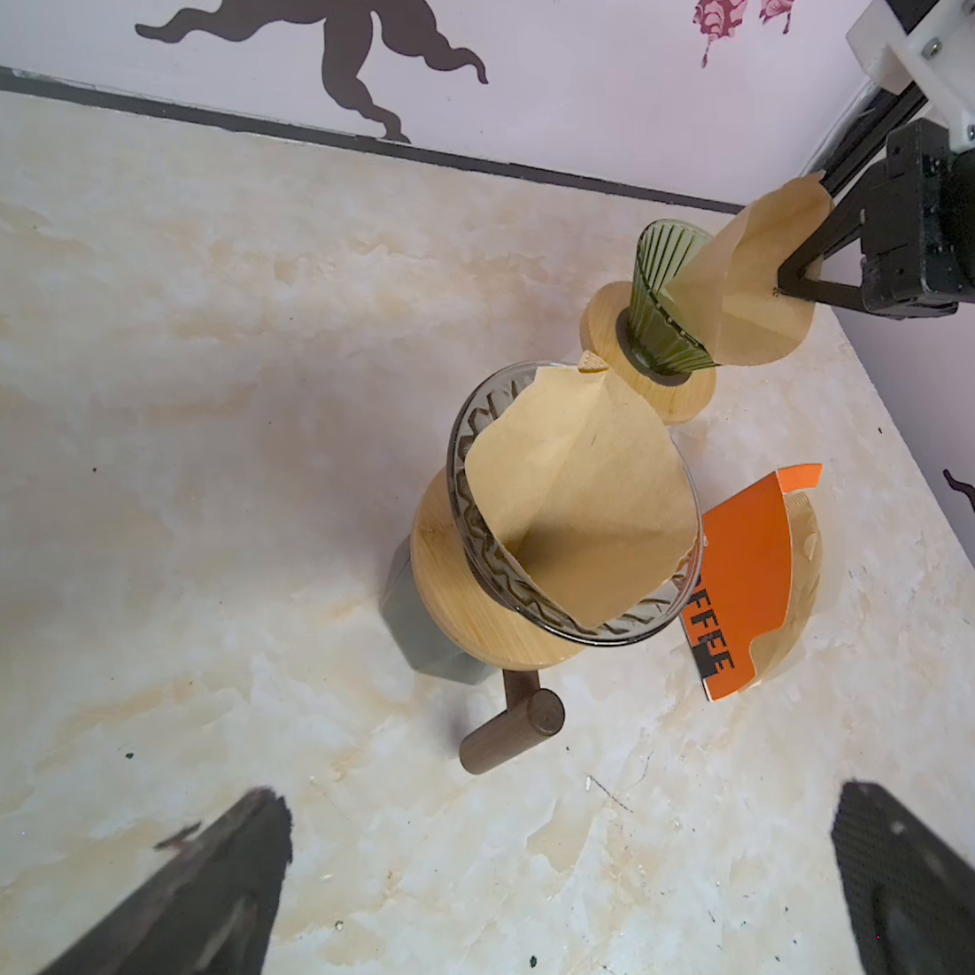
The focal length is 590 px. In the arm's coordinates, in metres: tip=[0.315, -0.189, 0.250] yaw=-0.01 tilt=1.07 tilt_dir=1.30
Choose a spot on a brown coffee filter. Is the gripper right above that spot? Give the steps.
Brown coffee filter: at (576, 471)
Where the gripper would land: (334, 860)
Error right in the image ≈ 0.058 m
Error up in the image ≈ 0.136 m
Image right, in the arm's axes = (cos(yaw), sin(yaw)) = (cos(-0.01), sin(-0.01)) = (1.000, -0.010)
Image up, in the arm's axes = (-sin(yaw), cos(yaw)) = (0.010, 1.000)
Move = error right * image right + error up * image up = 0.058 * (1.000, -0.010) + 0.136 * (0.010, 1.000) = (0.059, 0.135) m
New position = tip + move = (0.315, -0.189) + (0.059, 0.135) = (0.374, -0.054) m
Length of the move = sqrt(0.059^2 + 0.135^2) = 0.147 m
Lined up (within 0.02 m)? 0.147 >= 0.02, so no
